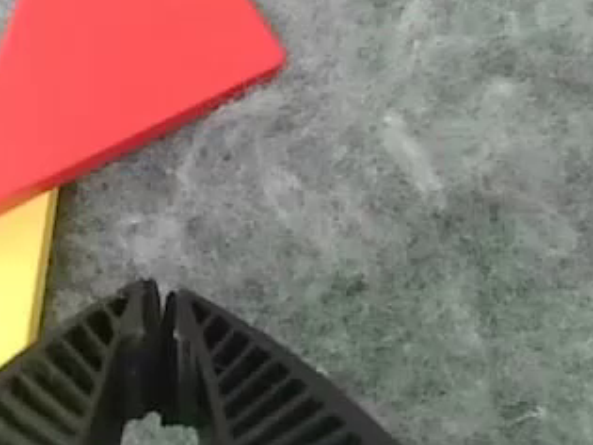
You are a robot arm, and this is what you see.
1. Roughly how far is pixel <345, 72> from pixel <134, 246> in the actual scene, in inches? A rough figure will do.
2 inches
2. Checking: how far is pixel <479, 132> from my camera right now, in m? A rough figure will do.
0.16 metres
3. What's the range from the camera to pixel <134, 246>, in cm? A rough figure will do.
15 centimetres
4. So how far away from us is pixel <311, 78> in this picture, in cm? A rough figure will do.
16 centimetres
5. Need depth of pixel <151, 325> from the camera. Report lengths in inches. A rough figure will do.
5 inches
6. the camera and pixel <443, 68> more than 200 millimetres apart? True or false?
false
